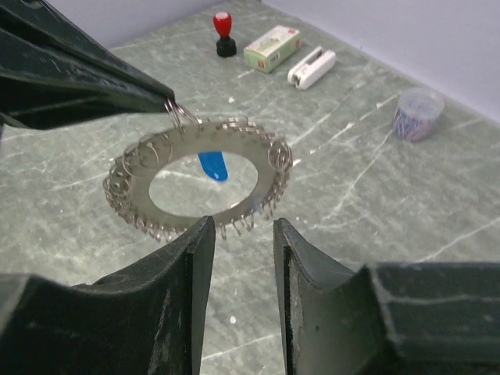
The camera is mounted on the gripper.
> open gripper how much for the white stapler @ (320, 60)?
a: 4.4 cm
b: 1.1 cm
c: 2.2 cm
a: 4.4 cm
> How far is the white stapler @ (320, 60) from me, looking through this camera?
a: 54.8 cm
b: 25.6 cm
a: 54.8 cm
